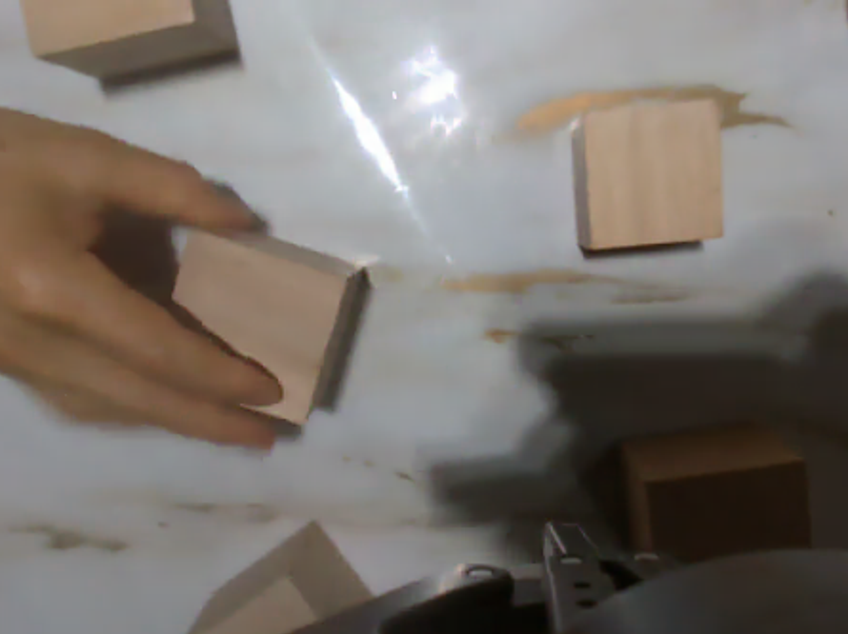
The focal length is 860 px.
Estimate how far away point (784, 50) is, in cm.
35.2
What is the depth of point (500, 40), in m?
0.36
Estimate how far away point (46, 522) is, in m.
0.40
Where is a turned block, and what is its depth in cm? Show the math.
Location: (113, 39)
Edge pixels: (29, 39), (235, 39)
Span in pixels = 235 - 29 = 206 px
Real span ≈ 7.7 cm
Distance = focal length × real span / span in pixels = 860 × 7.7 / 206 = 32.1 cm
